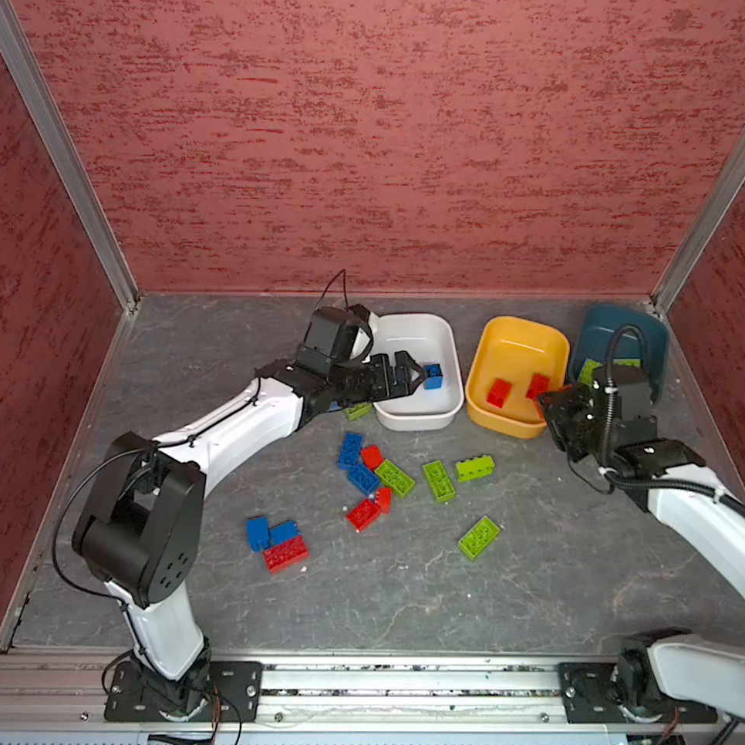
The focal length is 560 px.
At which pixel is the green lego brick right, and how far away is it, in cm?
(483, 466), 95.5 cm
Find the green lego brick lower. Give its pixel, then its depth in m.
(478, 539), 0.882 m
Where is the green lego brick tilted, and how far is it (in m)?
(392, 475), 0.945 m
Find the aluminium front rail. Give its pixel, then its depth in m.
(497, 692), 0.768 m
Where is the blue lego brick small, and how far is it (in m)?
(286, 531), 0.891 m
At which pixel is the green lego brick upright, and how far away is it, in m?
(436, 474), 0.954 m
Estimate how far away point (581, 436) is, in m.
0.74
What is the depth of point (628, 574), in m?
0.86
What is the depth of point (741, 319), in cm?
102.6
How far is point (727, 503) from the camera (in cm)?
53.8
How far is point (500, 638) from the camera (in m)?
0.81
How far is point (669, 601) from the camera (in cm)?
84.5
